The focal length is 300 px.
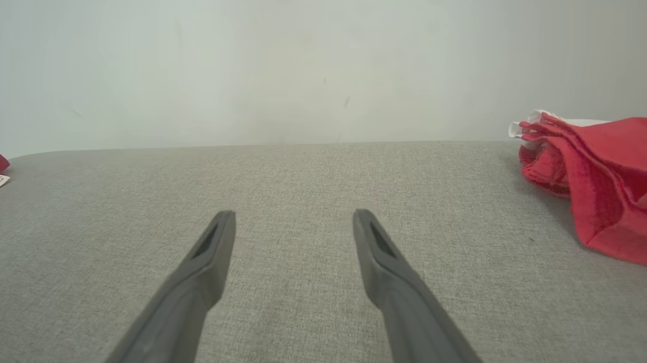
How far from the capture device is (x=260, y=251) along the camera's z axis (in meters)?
0.186

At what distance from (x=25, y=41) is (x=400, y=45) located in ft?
2.204

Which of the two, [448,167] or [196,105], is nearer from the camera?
[448,167]

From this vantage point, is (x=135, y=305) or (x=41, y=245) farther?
(x=41, y=245)

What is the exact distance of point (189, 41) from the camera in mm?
454

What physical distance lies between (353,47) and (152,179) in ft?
1.039

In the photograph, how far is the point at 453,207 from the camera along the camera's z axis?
0.212 metres

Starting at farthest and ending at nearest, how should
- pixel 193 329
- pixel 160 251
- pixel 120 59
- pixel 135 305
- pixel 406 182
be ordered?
1. pixel 120 59
2. pixel 406 182
3. pixel 160 251
4. pixel 135 305
5. pixel 193 329

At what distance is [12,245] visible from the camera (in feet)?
0.694

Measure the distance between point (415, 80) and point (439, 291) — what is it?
1.161 ft

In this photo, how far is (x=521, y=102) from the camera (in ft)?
1.406

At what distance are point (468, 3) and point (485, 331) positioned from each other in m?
0.393

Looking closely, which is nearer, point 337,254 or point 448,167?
point 337,254

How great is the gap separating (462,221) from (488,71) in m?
0.309

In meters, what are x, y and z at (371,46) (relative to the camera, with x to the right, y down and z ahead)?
(0.067, -0.189, 0.421)

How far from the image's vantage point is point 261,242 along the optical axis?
0.636 ft

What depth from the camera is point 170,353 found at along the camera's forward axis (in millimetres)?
57

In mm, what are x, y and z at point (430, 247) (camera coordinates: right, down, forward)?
(63, 39, 180)

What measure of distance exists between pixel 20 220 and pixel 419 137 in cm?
50.1

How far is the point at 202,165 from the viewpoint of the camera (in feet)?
1.010

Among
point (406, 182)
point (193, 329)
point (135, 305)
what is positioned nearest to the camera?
point (193, 329)

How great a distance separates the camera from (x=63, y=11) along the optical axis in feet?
1.498

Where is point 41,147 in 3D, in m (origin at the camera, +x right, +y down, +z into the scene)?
(-0.657, -0.080, 0.629)
